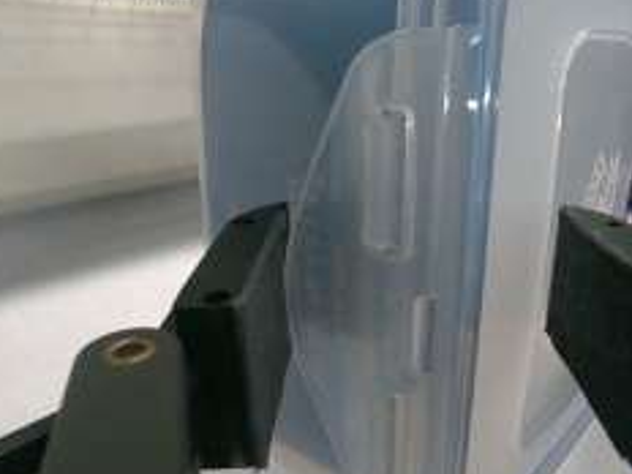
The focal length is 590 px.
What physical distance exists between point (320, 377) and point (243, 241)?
0.134 feet

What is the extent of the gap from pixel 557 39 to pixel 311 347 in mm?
77

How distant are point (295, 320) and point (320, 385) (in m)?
0.015

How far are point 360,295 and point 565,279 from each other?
0.036 meters

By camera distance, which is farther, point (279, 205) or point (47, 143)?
point (47, 143)

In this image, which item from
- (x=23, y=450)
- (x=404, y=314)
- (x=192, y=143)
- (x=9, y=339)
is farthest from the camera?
(x=192, y=143)

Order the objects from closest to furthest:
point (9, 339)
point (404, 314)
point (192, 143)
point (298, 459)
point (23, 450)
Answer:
point (23, 450)
point (404, 314)
point (298, 459)
point (9, 339)
point (192, 143)

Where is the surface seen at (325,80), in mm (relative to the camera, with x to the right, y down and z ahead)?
(2, -28, 107)

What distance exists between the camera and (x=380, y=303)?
103 mm

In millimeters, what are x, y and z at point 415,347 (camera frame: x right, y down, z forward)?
(17, 19, 101)

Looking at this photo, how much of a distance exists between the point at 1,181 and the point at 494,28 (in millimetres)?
248

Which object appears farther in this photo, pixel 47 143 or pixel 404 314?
pixel 47 143

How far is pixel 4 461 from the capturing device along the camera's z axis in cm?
7.1

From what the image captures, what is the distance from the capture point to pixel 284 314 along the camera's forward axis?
99 millimetres

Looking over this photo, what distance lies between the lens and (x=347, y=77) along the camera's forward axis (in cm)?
10.0

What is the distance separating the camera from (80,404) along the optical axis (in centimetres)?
6.6

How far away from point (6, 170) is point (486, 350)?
0.246 metres

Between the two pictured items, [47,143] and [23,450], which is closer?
[23,450]

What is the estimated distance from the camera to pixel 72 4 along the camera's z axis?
38.1cm

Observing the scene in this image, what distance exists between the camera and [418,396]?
0.337 ft

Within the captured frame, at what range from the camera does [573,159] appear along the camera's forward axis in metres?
0.136

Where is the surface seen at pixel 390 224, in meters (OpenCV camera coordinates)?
(0.013, -0.002, 0.099)

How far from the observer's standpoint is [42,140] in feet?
0.982
